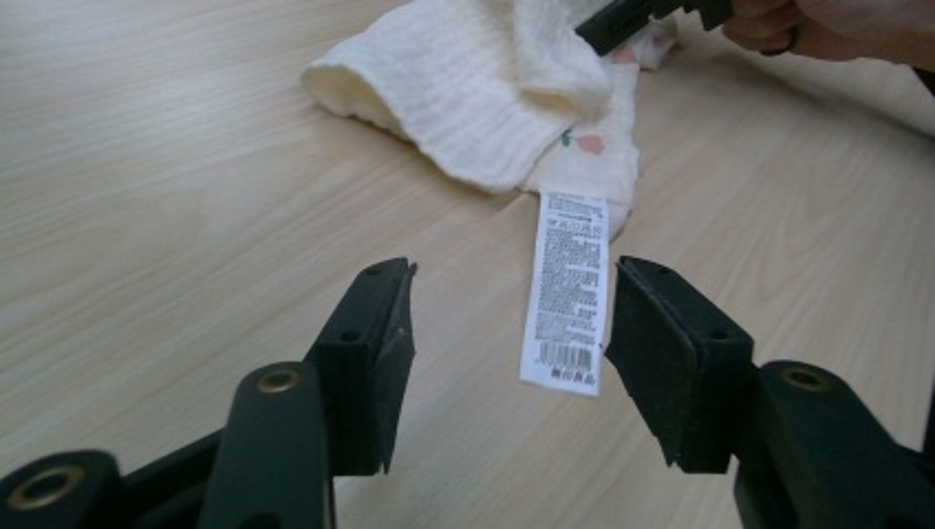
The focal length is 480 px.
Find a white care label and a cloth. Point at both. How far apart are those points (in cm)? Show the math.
White care label: at (565, 316), depth ≈ 18.2 cm
Cloth: at (468, 73), depth ≈ 24.2 cm
Gap in the image plane ≈ 12.2 cm
Depth gap = 24.2 - 18.2 = 6.0 cm
Distance = √(gap in the image plane² + depth gap²) = √(12.2² + 6.0²) = 13.6 cm
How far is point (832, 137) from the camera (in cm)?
31.4
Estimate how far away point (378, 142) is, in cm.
21.7
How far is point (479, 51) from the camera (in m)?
0.250
